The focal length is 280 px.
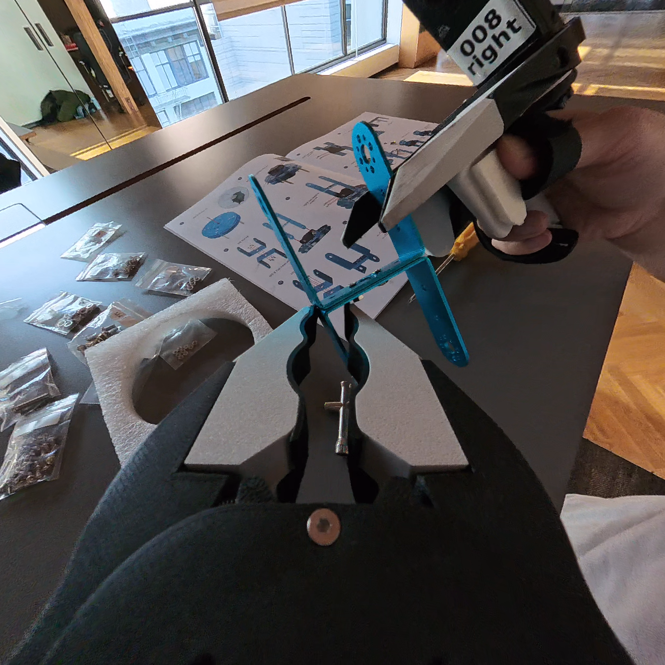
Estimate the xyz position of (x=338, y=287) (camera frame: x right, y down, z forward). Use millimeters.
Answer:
(5, -40, 248)

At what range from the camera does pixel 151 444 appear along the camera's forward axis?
69mm

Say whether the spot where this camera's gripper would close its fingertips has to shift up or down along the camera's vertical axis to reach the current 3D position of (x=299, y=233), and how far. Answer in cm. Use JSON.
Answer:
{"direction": "up", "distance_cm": 9.0}

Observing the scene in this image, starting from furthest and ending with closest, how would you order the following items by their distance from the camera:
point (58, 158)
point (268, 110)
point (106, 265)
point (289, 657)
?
1. point (58, 158)
2. point (268, 110)
3. point (106, 265)
4. point (289, 657)

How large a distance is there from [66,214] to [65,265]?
0.480ft

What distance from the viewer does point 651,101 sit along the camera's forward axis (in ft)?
1.38

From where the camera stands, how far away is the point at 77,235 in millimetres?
340

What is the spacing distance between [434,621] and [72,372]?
0.927 ft

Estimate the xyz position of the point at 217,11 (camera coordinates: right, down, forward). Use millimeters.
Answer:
(-1138, -3173, 2756)

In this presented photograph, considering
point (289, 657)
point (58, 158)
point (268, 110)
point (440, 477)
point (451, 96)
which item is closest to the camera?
point (289, 657)

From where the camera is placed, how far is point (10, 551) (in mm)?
151

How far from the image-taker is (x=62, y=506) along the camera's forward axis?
162 millimetres

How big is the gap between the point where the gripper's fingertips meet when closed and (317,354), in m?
0.07

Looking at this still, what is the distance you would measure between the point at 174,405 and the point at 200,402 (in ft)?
0.45

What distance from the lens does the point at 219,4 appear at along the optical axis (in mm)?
2755

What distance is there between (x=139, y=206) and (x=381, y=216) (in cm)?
39.4

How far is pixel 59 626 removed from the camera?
0.04 meters

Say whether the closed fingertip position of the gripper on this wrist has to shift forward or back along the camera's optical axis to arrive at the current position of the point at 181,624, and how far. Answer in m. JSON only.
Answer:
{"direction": "back", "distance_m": 0.113}

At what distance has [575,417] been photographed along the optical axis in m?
0.17

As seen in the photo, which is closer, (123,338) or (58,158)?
(123,338)

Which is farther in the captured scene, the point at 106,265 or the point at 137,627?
the point at 106,265

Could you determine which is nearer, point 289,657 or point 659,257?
point 289,657

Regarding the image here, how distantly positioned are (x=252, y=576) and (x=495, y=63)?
0.27 meters

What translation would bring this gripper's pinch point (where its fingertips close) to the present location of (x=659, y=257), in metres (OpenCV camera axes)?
(0.220, -0.036, 0.034)

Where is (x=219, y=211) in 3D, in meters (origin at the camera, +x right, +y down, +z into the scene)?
(-0.137, -0.146, 0.338)

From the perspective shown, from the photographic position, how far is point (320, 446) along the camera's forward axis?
6.67 inches

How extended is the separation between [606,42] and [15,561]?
728.9cm
